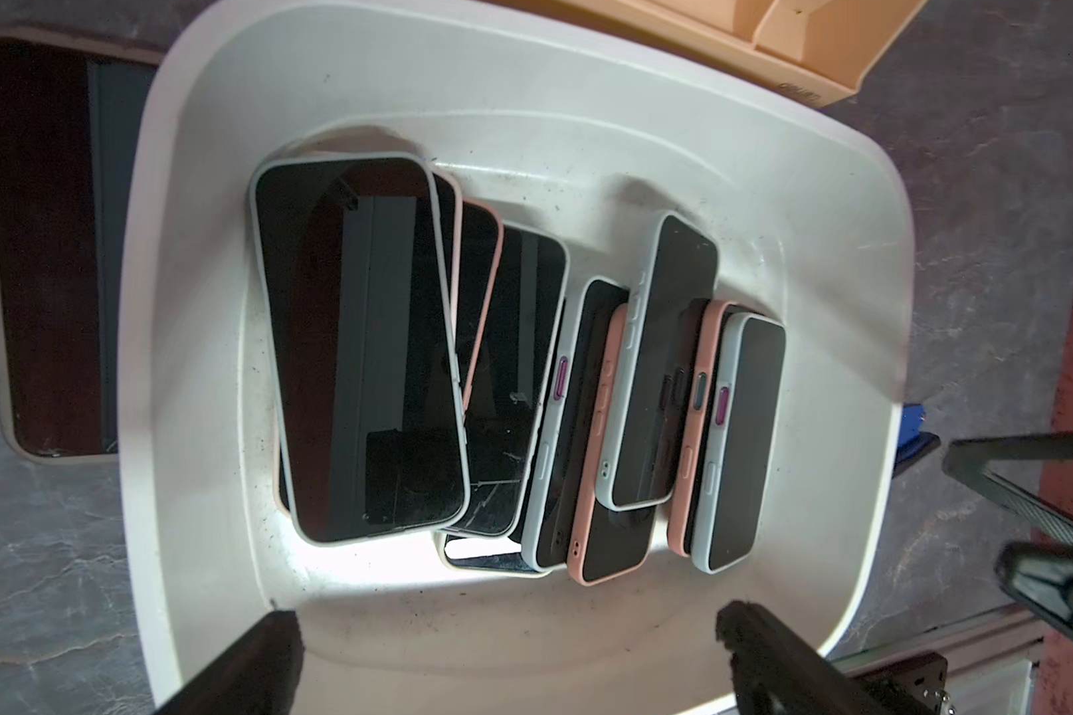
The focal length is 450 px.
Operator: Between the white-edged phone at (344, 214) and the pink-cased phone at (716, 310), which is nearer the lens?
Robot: The white-edged phone is closer.
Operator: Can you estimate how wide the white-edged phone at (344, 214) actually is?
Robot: Best guess: 7.6 centimetres.
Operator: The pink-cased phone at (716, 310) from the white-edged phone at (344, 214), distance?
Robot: Somewhere around 20.6 centimetres.
